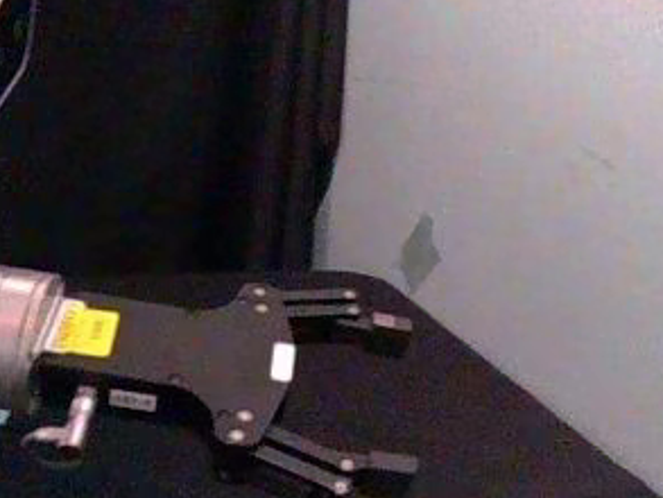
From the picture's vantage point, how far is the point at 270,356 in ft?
1.162

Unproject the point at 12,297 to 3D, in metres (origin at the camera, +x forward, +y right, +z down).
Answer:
(0.337, -0.121, 0.019)

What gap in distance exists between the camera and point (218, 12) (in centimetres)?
94.0

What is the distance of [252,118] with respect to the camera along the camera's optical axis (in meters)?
0.972

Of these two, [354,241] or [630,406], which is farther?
[354,241]

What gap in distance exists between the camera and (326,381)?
2.133ft

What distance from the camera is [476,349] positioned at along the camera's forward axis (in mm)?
742

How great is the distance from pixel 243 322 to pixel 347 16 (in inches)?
25.65

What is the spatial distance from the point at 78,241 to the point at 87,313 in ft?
2.010

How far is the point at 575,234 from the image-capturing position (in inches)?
24.59

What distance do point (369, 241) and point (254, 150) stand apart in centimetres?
16.6

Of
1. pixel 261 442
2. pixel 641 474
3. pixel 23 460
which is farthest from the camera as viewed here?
pixel 641 474

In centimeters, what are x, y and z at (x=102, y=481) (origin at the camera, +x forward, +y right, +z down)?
(49.3, -12.8, 13.1)

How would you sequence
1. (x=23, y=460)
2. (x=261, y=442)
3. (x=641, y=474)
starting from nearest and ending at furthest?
1. (x=261, y=442)
2. (x=23, y=460)
3. (x=641, y=474)

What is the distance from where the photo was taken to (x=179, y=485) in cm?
49.7

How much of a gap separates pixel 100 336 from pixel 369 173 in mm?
596

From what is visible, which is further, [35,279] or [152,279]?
[152,279]

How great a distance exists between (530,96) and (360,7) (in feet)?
1.020

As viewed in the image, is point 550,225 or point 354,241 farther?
point 354,241

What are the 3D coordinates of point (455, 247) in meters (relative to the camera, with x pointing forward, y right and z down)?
(0.768, 0.107, 0.000)

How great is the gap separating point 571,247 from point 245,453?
0.373 metres

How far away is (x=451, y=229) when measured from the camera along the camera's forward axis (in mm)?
775

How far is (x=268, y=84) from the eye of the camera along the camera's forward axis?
95.3 centimetres
